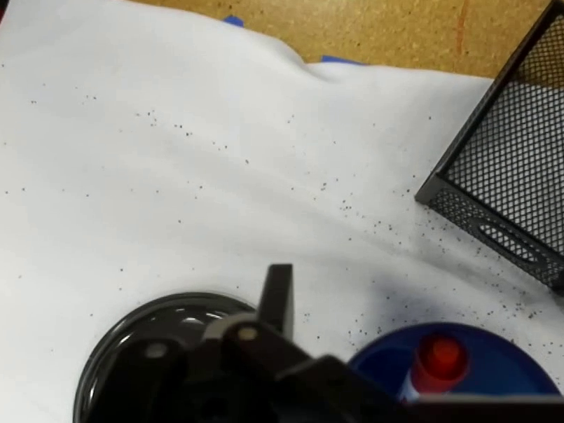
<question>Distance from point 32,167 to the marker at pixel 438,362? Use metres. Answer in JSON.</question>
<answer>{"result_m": 0.252}</answer>
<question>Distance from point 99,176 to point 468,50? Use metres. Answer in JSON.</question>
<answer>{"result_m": 0.228}</answer>
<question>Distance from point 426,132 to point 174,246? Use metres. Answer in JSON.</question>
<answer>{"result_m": 0.156}</answer>
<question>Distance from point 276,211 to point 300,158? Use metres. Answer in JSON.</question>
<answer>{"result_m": 0.033}</answer>
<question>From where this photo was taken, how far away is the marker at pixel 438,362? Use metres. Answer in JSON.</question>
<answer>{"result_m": 0.162}</answer>
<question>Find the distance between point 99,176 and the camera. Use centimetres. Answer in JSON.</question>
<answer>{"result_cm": 30.4}</answer>
